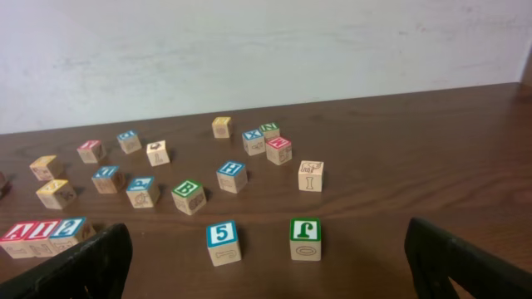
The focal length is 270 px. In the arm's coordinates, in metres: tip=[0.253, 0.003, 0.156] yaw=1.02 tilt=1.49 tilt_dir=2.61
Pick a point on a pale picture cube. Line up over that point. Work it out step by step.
Pale picture cube: pixel (187, 192)
Where the gripper would land: below the image
Offset right in the image ≈ -0.114 m
Offset up in the image ≈ 0.201 m
Image right, in the arm's axes = (cos(yaw), sin(yaw)) = (cos(1.02), sin(1.02)) = (0.523, 0.852)
Image up, in the arm's axes = (-sin(yaw), cos(yaw)) = (-0.852, 0.523)
Move = offset right × image right + offset up × image up = -0.114 × (0.523, 0.852) + 0.201 × (-0.852, 0.523) = (-0.231, 0.008) m
New position = tip + move = (0.253, 0.003) + (-0.231, 0.008) = (0.022, 0.011) m
Distance to move = √((-0.231)² + 0.008²) = 0.231 m
Lined up before moving (within 0.02 m)? 0.231 ≥ 0.02, so no
